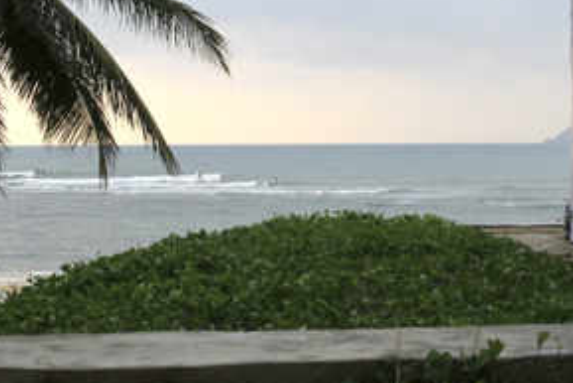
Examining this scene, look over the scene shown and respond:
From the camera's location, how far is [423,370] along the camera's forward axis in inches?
102

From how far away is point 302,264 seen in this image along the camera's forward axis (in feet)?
19.4

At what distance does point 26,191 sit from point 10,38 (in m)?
36.7

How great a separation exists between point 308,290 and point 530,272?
5.50 ft

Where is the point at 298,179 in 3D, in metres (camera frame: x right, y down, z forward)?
(0.85, -0.77, 53.99)

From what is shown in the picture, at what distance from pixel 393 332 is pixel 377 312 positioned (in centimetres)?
127

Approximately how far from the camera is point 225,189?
4506 cm

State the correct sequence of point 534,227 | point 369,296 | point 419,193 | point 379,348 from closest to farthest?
point 379,348 → point 369,296 → point 534,227 → point 419,193

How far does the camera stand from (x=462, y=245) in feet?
22.6

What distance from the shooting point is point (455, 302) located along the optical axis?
4.48 meters

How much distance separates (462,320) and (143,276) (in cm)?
277

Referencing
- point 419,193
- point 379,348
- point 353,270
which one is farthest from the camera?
point 419,193

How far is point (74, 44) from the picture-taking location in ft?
30.1

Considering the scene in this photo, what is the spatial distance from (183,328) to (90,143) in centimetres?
634

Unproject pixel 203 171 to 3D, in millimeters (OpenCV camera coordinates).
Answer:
(-6162, -1513, 64067)

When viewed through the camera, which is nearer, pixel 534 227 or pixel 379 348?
pixel 379 348

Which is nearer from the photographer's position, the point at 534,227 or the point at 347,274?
the point at 347,274

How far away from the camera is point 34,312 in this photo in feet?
15.6

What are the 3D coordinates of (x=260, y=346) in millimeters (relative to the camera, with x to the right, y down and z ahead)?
(-80, 513, 2791)

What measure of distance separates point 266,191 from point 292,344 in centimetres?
4115

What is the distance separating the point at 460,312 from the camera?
13.6ft

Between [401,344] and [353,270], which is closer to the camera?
[401,344]

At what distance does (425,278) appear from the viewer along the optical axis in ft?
17.3
